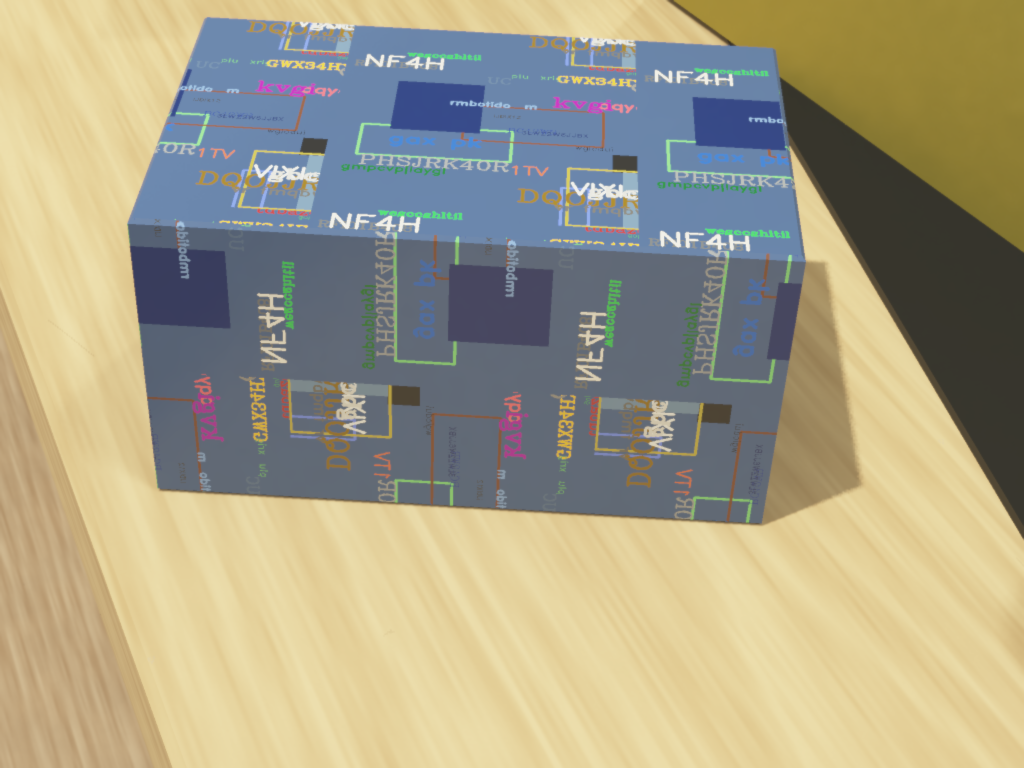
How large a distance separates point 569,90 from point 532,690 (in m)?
0.121

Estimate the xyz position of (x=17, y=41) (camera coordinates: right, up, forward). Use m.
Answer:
(-0.138, 0.096, 0.506)

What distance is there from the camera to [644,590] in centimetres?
34.8

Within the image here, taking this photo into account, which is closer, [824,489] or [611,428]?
[611,428]

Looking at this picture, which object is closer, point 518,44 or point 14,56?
point 518,44

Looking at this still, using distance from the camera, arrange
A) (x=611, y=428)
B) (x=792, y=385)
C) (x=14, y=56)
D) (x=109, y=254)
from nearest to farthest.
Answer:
(x=611, y=428) < (x=792, y=385) < (x=109, y=254) < (x=14, y=56)

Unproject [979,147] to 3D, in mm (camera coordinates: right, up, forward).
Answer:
(114, 57, 441)

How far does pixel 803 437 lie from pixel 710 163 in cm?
7.1

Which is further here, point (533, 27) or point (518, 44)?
point (533, 27)

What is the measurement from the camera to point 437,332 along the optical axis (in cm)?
33.6

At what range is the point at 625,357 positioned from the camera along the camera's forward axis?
0.338 meters

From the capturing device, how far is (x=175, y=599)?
1.120 feet

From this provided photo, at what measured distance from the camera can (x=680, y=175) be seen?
342mm

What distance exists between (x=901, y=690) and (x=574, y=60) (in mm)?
143

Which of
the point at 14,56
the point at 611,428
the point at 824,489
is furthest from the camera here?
the point at 14,56

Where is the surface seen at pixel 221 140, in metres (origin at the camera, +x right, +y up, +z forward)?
(-0.055, 0.046, 0.346)

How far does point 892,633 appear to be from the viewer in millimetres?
341

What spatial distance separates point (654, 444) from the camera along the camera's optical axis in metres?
0.351

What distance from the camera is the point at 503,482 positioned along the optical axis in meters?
0.359

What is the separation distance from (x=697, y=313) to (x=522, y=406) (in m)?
0.039

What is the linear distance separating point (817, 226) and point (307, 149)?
0.508 feet

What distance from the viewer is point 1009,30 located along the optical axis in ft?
1.379
